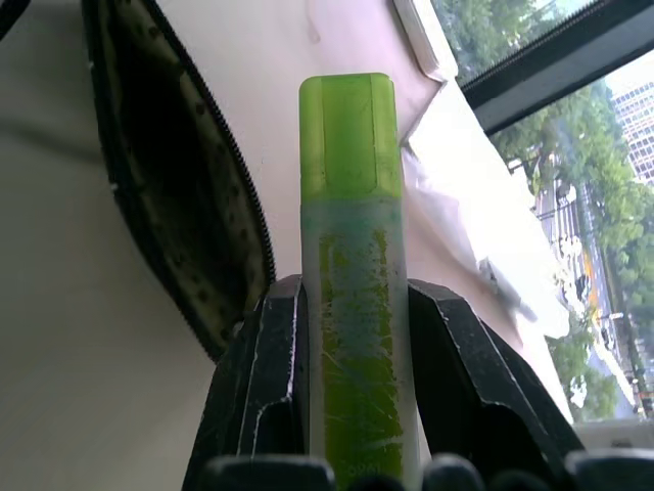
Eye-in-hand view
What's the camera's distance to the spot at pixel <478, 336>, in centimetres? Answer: approximately 6.9 cm
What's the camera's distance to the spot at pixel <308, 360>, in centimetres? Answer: approximately 8.4 cm
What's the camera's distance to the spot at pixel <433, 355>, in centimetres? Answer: approximately 7.5 cm
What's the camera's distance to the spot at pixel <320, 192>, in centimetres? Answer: approximately 9.7 cm
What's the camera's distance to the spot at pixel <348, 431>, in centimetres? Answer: approximately 8.4 cm
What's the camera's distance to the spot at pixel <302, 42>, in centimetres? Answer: approximately 36.3 cm
